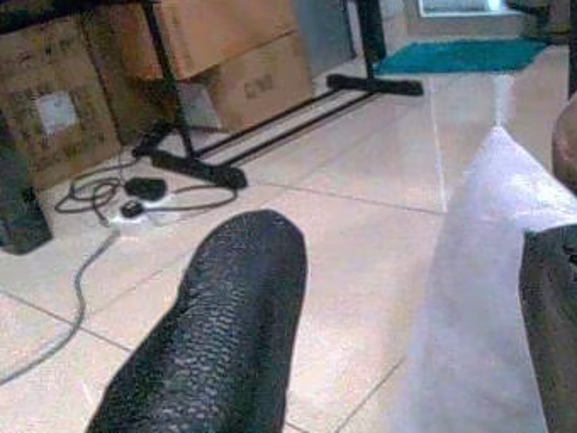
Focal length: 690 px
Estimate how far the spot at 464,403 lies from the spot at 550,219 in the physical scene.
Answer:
16.4 cm
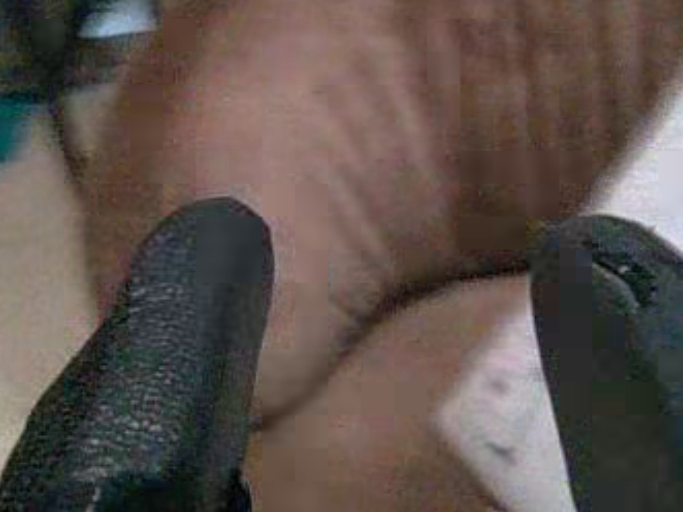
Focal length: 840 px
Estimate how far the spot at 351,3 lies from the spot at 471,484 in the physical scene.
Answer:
38.4 cm
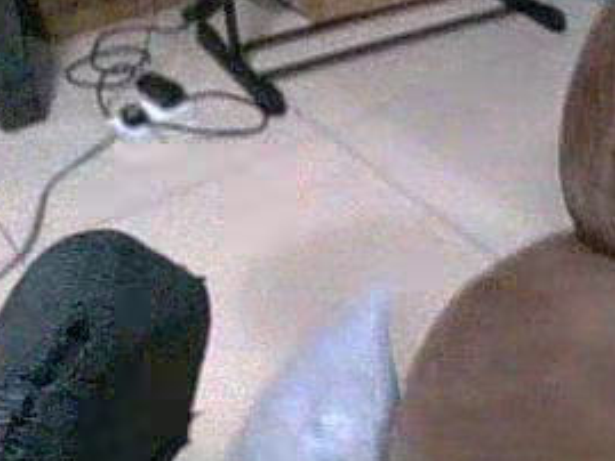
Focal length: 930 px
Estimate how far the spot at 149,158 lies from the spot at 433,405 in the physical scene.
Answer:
108.0 cm
